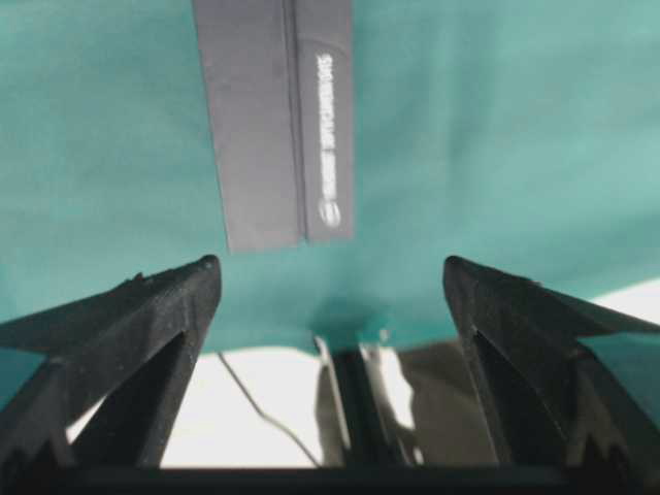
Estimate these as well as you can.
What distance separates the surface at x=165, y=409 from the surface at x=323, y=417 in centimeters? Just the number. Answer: 34.0
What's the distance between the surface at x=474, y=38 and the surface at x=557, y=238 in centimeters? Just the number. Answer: 15.0
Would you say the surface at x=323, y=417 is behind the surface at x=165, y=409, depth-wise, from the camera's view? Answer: yes
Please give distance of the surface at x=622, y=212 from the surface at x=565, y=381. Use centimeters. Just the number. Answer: 35.8
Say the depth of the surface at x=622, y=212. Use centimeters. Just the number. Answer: 41.2
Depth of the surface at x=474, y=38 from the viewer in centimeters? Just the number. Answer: 33.1
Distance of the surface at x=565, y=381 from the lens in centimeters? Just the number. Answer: 9.2
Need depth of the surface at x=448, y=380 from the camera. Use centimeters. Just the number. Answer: 45.9
